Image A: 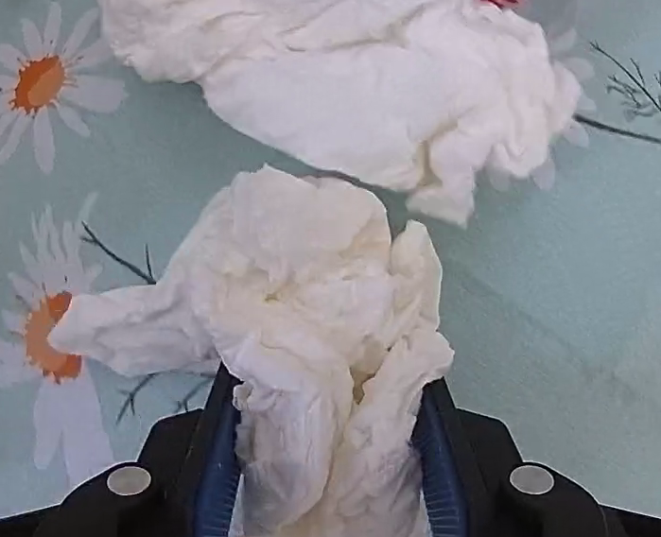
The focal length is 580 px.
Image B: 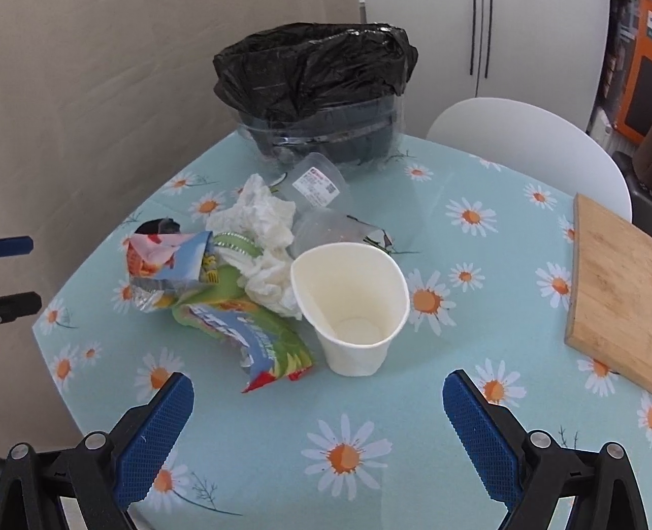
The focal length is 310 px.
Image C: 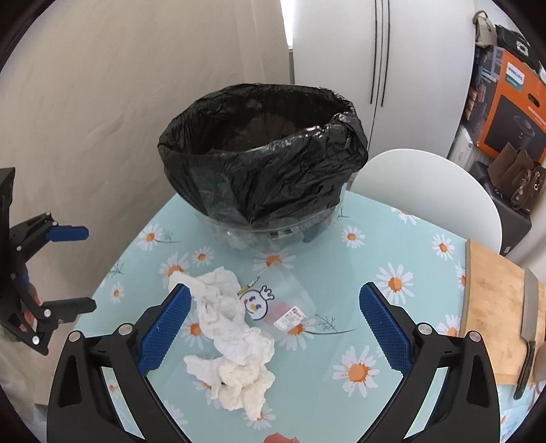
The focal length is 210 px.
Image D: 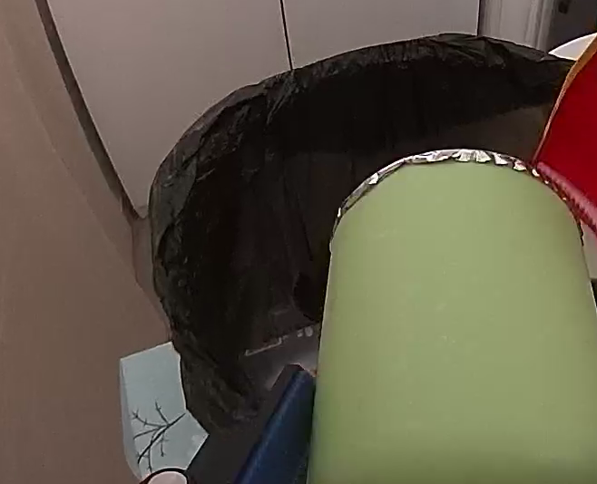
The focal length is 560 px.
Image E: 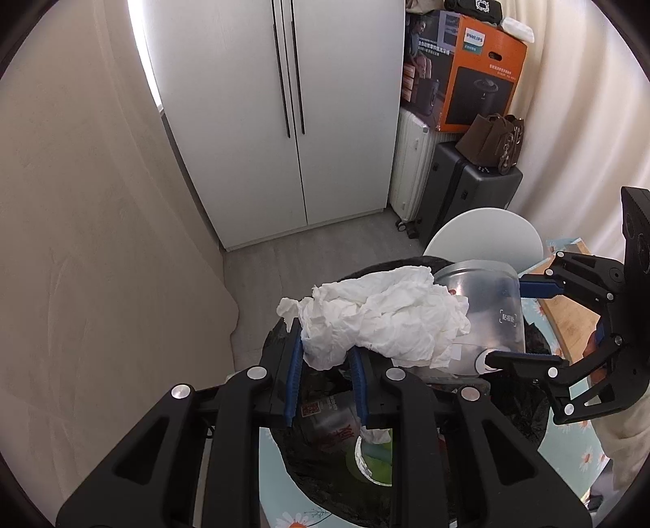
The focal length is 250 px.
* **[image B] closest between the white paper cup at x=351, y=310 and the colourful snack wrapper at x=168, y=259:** the white paper cup
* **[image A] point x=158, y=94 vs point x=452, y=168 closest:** point x=452, y=168
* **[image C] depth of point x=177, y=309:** 9.2cm
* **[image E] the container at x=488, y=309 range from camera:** 13.4cm
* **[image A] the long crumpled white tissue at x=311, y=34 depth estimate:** 11.2cm
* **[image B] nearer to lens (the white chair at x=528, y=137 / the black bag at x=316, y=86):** the black bag
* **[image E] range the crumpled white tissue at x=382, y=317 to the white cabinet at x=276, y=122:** 101.9cm
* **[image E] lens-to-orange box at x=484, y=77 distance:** 61.4cm
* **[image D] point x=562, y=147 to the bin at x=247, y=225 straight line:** 18.9cm
